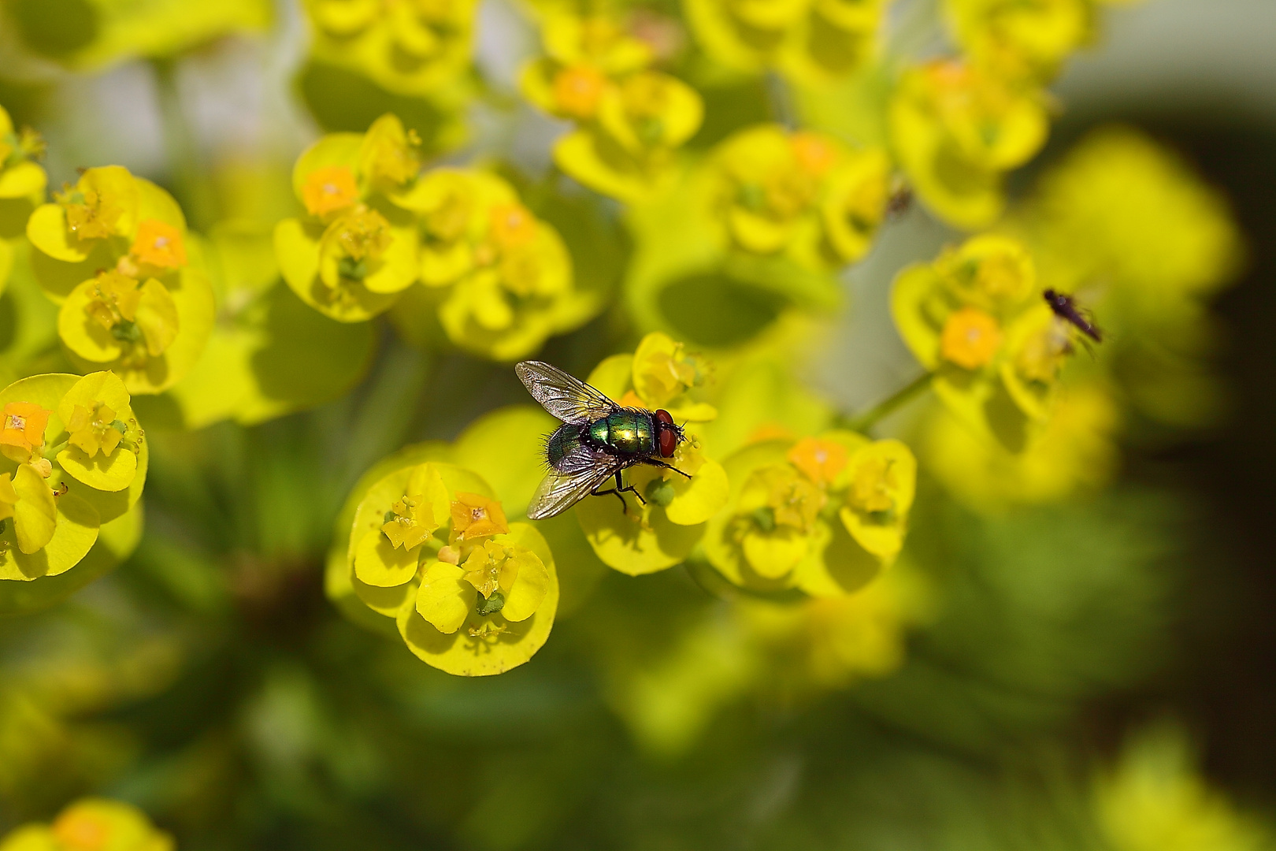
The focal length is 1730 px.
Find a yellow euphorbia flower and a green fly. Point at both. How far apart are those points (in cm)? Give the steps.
Yellow euphorbia flower: pixel (124, 278), depth ≈ 9.2 cm
Green fly: pixel (592, 440), depth ≈ 9.7 cm
Gap in the image plane ≈ 2.6 cm
Depth gap = 9.7 - 9.2 = 0.5 cm
Total distance = √(gap in the image plane² + depth gap²) = √(2.6² + 0.5²) = 2.6 cm
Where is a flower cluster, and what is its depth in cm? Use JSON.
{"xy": [425, 247], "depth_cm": 9.9}
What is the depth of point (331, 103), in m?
0.11
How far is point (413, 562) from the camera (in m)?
0.09
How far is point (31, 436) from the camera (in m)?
0.09
